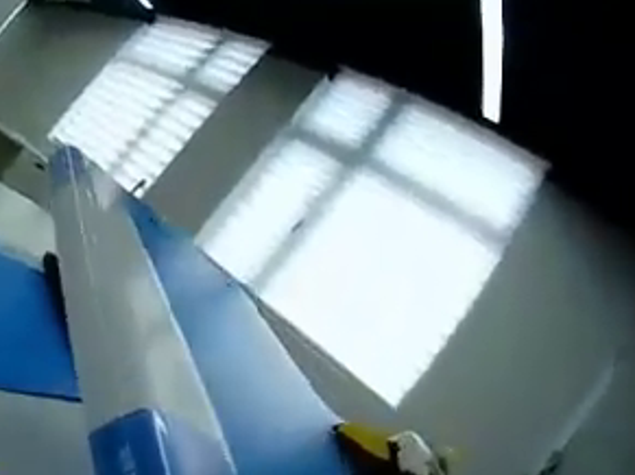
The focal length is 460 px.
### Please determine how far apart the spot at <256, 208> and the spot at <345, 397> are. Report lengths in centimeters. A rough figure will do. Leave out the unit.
140

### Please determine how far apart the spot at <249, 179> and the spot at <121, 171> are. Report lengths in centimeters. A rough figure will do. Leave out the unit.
123

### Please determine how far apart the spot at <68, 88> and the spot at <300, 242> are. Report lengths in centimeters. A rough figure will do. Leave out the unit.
348

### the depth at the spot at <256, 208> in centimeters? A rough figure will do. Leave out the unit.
311

